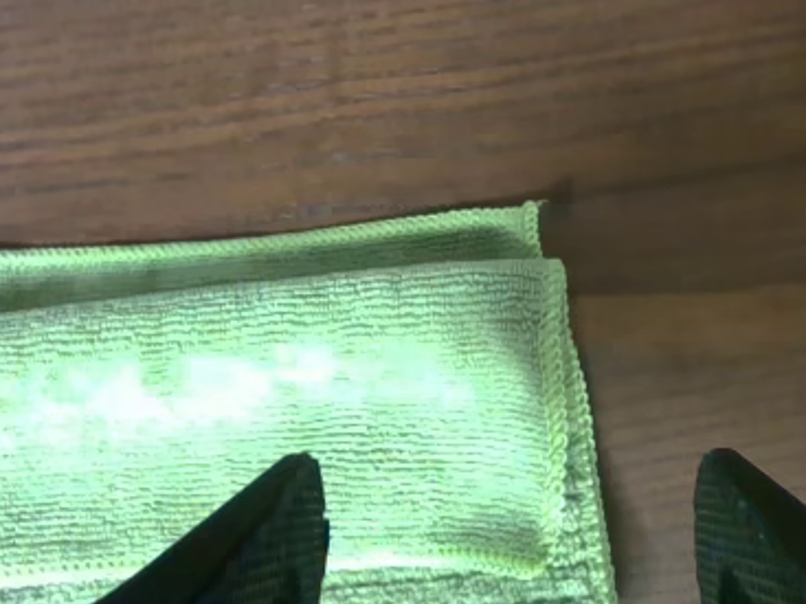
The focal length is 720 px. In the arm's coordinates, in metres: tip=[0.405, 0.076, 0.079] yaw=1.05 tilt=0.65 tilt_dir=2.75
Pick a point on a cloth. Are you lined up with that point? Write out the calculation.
Cloth: pixel (60, 389)
Where the gripper would land if lowered vertically: (531, 465)
Offset right in the image ≈ -0.113 m
Offset up in the image ≈ 0.016 m
Image right, in the arm's axes = (cos(yaw), sin(yaw)) = (cos(1.05), sin(1.05)) = (0.498, 0.867)
Image up, in the arm's axes = (-sin(yaw), cos(yaw)) = (-0.867, 0.498)
Move = offset right * image right + offset up * image up = -0.113 * (0.498, 0.867) + 0.016 * (-0.867, 0.498) = (-0.070, -0.090) m
New position = tip + move = (0.405, 0.076) + (-0.070, -0.090) = (0.335, -0.014) m
Distance to move = sqrt((-0.070)^2 + (-0.090)^2) = 0.114 m
Lined up (within 0.02 m)? 0.114 >= 0.02, so no
